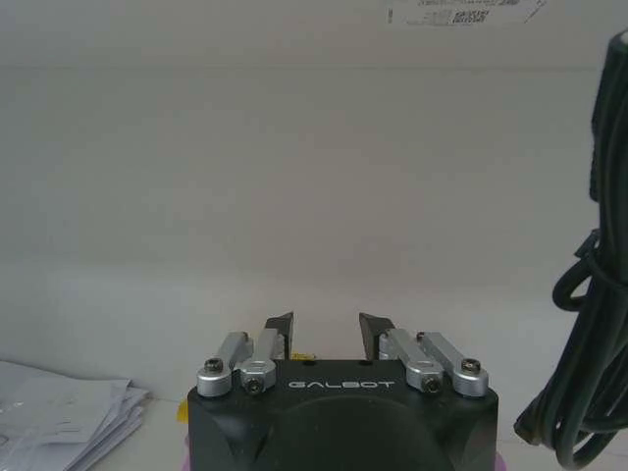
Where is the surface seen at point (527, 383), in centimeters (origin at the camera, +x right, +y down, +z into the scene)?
(21.6, 14.3, 37.6)

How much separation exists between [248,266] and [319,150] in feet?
0.461

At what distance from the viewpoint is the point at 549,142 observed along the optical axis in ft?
1.099

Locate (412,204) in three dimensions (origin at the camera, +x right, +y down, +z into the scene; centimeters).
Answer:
(9.9, -3.3, 36.9)

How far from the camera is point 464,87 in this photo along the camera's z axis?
1.122 ft

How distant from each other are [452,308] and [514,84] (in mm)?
214

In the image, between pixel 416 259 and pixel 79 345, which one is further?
pixel 79 345

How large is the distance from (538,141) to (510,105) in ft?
0.132

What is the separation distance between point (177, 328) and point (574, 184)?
0.421m

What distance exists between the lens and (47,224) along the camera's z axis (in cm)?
42.2

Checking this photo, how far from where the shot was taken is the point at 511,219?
1.168ft

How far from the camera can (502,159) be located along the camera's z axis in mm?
348

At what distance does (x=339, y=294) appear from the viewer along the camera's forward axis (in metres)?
0.398

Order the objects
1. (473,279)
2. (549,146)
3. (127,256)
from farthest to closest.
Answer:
(127,256)
(473,279)
(549,146)

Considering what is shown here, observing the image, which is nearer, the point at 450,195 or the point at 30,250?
the point at 450,195

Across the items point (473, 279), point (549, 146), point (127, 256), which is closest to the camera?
point (549, 146)

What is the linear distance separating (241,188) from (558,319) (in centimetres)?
33.7

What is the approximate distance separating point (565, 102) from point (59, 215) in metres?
0.513

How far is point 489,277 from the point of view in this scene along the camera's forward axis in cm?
36.8

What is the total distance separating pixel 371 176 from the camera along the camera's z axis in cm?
36.8

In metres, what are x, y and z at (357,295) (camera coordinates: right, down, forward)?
(0.050, 0.059, 0.396)

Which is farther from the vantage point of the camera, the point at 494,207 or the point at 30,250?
the point at 30,250

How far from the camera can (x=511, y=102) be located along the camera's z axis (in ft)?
1.108
